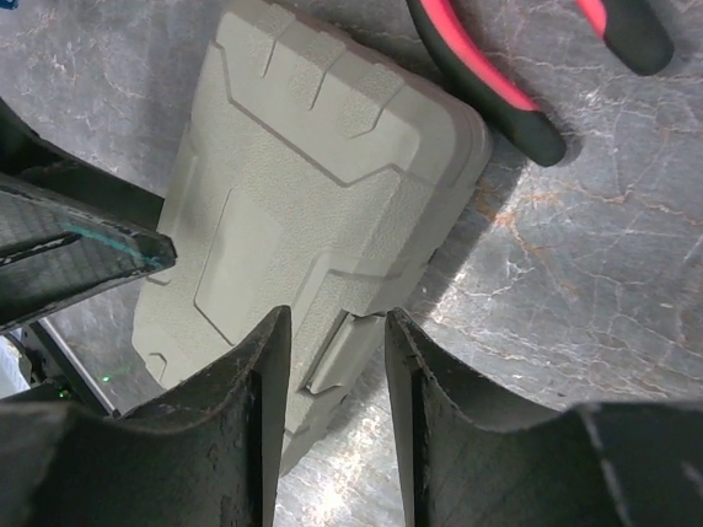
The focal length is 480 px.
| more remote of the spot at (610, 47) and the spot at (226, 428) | spot at (610, 47) |
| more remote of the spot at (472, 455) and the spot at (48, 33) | spot at (48, 33) |
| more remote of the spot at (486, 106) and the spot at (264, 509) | spot at (486, 106) |
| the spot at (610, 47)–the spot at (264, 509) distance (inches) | 6.0 |
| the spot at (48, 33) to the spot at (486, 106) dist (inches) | 14.1 |
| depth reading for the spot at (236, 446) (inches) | 2.6 |
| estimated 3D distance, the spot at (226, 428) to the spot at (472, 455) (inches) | 1.3 |
